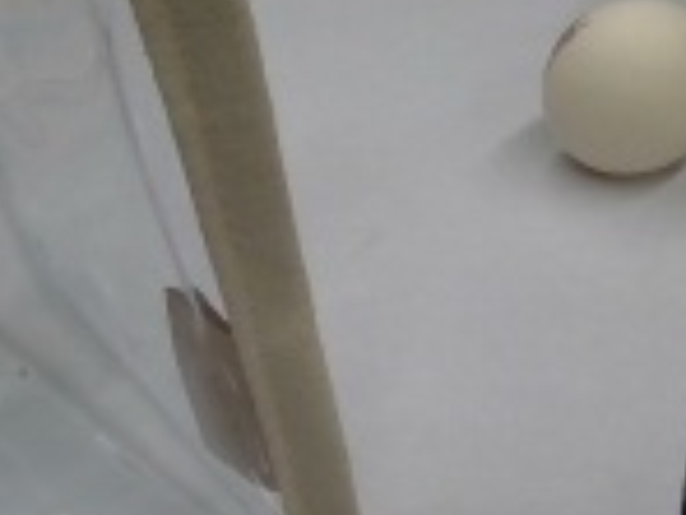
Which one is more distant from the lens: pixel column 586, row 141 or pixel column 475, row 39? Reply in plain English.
Pixel column 475, row 39 is further.
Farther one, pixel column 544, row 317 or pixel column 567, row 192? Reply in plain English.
I think pixel column 567, row 192.
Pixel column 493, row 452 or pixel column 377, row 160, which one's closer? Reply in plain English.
Pixel column 493, row 452 is closest.
